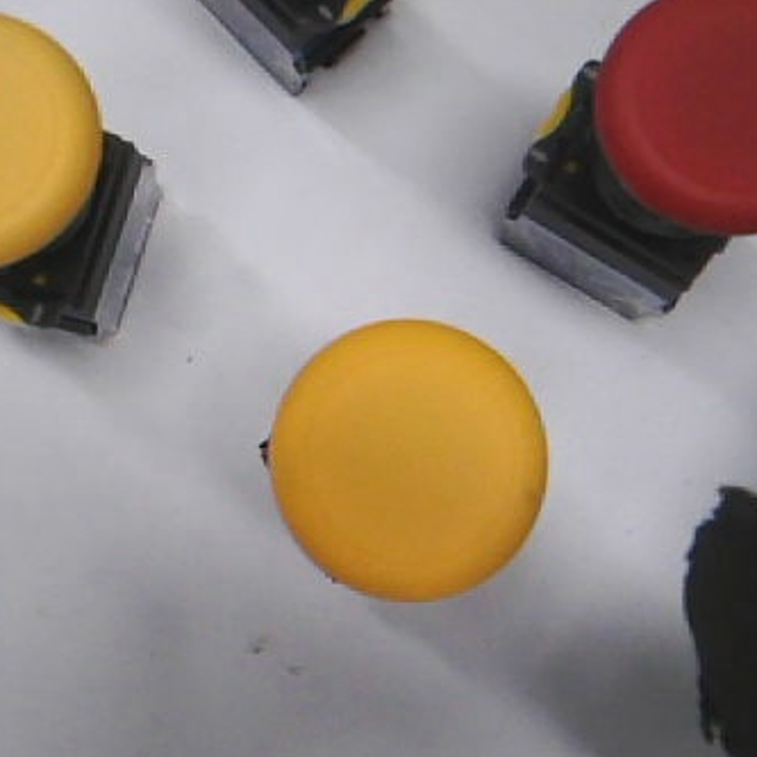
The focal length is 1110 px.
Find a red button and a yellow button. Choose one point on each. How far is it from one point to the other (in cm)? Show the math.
Red button: pixel (728, 92), depth ≈ 16.2 cm
Yellow button: pixel (405, 455), depth ≈ 15.2 cm
Gap across the image ≈ 7.0 cm
Depth gap = 16.2 - 15.2 = 1.0 cm
Total distance = sqrt(gap across the image^2 + depth gap^2) = sqrt(7.0^2 + 1.0^2) = 7.1 cm
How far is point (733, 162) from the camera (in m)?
0.160
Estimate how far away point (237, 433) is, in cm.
22.6
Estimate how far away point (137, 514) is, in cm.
22.3
